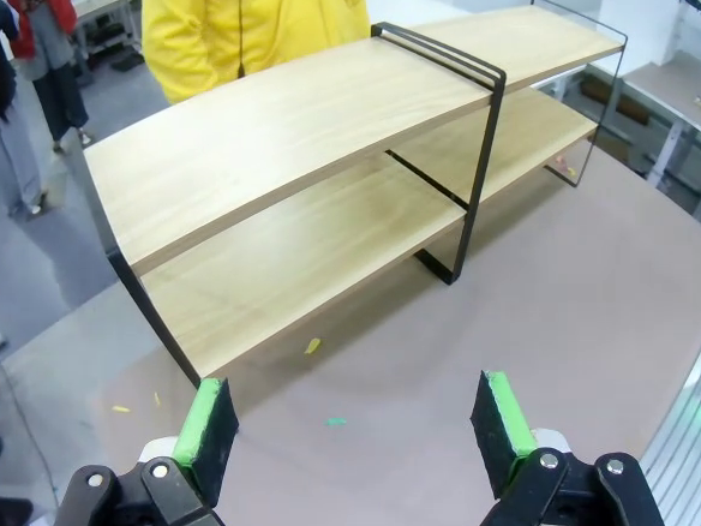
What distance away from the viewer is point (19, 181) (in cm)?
194.4

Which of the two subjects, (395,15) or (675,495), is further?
(395,15)

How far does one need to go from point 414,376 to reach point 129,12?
15.626 feet

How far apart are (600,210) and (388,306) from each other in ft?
1.68

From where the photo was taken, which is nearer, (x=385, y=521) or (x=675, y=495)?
(x=385, y=521)

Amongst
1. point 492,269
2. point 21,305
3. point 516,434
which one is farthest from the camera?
point 21,305

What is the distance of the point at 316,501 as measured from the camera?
484 millimetres

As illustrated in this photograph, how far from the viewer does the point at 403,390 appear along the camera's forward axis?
57.9 cm

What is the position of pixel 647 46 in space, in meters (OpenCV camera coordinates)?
(1.465, -1.075, 1.599)

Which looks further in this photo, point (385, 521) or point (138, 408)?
point (138, 408)

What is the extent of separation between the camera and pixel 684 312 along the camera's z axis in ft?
2.10

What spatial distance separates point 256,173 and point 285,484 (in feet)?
1.26

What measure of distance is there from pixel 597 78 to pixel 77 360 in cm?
308.3

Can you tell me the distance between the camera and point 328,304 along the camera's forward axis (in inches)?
19.36

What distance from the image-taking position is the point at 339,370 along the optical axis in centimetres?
60.1

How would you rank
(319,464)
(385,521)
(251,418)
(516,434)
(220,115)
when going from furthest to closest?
(251,418)
(319,464)
(385,521)
(220,115)
(516,434)

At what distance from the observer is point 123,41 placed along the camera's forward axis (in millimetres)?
3763

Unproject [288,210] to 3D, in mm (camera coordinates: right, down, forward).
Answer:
(-83, -70, 578)

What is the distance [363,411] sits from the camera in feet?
1.84

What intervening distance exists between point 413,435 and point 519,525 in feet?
1.64

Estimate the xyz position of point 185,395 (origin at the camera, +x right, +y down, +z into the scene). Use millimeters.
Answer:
(-237, 190, 574)

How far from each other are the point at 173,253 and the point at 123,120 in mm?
3011

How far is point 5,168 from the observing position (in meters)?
1.84
